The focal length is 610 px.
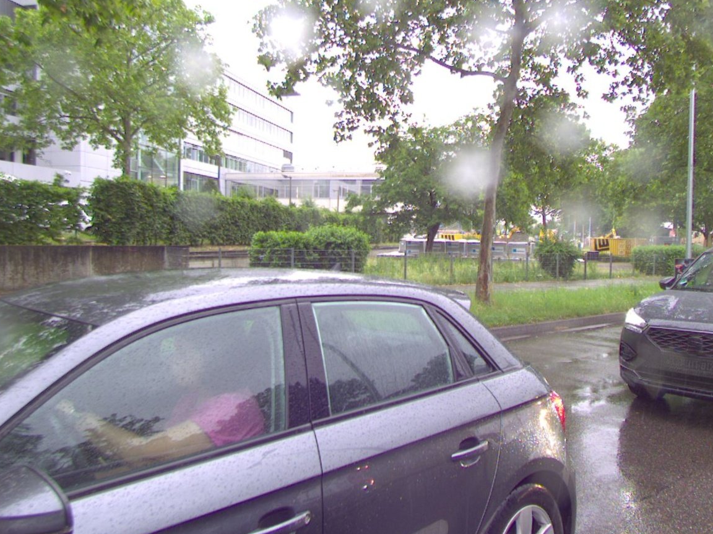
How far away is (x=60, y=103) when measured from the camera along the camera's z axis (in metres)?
27.8

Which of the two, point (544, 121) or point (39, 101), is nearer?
point (544, 121)

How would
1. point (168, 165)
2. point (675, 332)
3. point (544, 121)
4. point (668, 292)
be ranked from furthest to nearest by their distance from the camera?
point (168, 165)
point (544, 121)
point (668, 292)
point (675, 332)

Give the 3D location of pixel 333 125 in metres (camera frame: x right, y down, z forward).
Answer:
(-0.51, -3.17, 14.16)

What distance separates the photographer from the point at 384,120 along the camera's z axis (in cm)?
1489

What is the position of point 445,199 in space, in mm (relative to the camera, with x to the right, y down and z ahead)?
(4657, -3398, 31986)

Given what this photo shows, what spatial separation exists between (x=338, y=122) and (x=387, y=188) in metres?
21.4

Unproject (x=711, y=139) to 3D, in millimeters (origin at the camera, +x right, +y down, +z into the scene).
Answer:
(13085, -4524, 22248)

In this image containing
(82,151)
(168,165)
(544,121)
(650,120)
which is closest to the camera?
(544,121)

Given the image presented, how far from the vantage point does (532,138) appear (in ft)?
49.7

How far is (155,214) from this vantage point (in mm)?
18997

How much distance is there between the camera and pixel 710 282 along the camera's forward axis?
6431 millimetres

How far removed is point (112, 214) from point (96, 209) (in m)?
0.48

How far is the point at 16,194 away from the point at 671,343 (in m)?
15.7

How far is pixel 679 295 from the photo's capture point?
19.9 ft

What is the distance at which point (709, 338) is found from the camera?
524 centimetres

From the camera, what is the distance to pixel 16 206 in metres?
15.9

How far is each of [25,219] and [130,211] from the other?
2.75 meters

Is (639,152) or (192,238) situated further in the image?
(639,152)

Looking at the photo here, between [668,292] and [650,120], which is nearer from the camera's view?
[668,292]

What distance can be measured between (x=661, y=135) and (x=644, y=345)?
22.2m

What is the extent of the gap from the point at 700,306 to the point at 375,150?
1058 cm

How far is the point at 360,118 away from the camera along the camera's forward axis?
13.9m
